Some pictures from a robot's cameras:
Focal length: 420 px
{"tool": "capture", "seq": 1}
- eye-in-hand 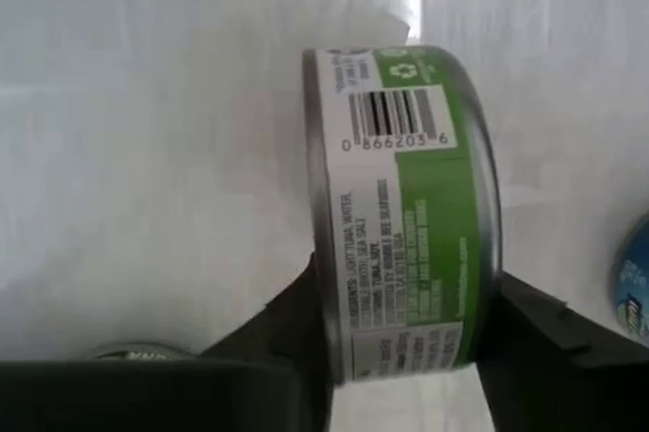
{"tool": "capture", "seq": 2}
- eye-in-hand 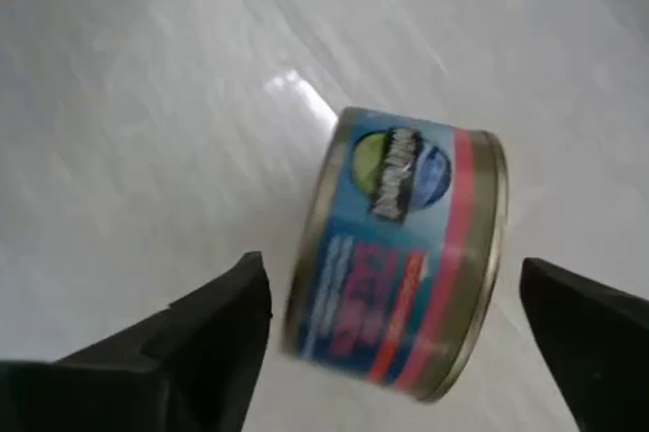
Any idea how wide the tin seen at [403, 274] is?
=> 4.2 cm
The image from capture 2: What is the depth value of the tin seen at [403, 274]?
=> 8.8 cm
